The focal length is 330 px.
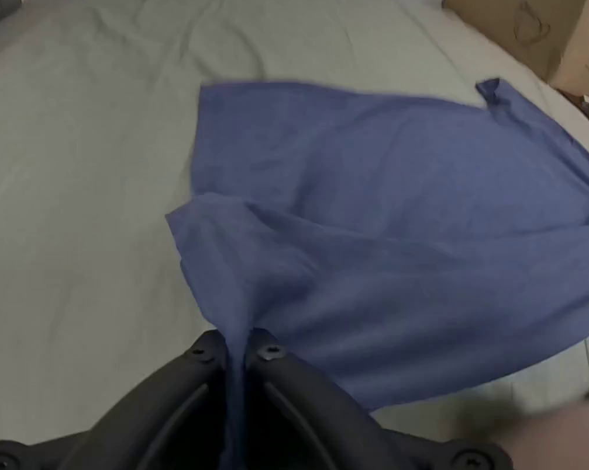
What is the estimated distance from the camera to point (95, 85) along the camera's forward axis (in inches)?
13.19

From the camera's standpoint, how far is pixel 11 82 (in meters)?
0.323

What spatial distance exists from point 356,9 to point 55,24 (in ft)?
2.314

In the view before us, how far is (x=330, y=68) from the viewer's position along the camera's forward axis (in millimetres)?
438

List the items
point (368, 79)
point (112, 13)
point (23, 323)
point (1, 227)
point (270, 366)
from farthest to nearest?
point (112, 13) → point (368, 79) → point (1, 227) → point (23, 323) → point (270, 366)

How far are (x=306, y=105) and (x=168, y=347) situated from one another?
279 millimetres

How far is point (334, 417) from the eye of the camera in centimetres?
6.8

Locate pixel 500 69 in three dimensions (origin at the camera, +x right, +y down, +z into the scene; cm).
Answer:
(50.2, -36.0, 63.0)

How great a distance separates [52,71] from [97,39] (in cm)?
12.1

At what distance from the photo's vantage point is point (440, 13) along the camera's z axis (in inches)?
35.26

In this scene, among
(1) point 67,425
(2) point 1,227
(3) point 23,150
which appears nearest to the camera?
(1) point 67,425

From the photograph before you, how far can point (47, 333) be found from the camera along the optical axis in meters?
0.169

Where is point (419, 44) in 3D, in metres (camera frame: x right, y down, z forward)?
(0.278, -0.384, 0.594)

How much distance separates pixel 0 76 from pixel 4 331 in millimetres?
442

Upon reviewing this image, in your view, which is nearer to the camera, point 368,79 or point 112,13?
point 368,79

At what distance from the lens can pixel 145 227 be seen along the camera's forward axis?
23.1cm

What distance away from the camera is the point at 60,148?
10.35 inches

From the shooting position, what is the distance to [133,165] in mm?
265

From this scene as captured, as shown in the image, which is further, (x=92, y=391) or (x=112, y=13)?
(x=112, y=13)

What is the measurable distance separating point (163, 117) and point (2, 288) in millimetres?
228

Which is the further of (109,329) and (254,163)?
(254,163)

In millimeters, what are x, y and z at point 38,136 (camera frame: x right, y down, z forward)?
(-268, -100, 268)

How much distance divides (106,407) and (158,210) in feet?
0.490
